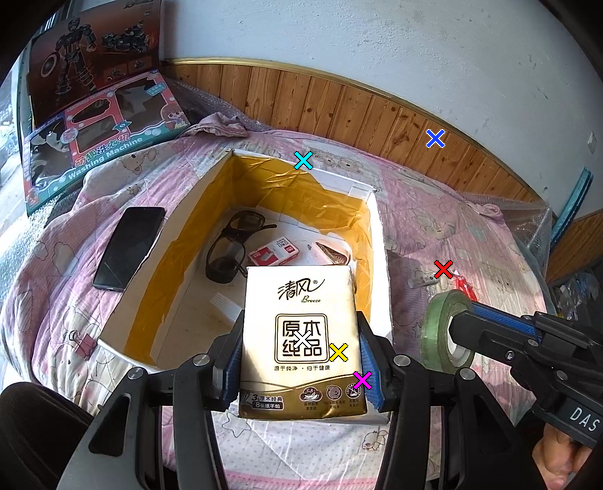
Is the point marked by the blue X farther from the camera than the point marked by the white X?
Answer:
Yes.
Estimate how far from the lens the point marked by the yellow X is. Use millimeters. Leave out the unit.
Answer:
91
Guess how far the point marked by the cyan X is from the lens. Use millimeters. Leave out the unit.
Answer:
575
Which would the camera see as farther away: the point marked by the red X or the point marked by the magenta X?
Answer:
point marked by the red X
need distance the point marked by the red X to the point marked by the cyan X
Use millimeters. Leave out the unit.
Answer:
436
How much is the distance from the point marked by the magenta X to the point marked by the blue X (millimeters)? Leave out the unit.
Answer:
774
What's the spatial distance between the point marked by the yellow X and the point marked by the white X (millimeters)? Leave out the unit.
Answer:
17
